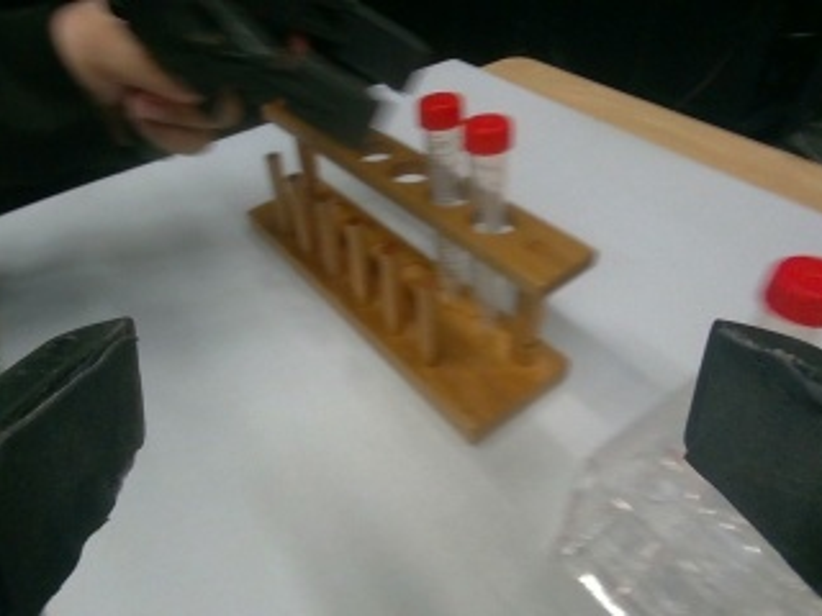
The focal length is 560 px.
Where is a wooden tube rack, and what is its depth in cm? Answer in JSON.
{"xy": [479, 365], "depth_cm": 28.8}
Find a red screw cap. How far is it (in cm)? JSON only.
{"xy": [443, 103], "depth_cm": 24.6}
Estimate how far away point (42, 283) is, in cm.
39.7
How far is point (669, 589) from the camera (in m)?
0.209
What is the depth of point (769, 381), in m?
0.070
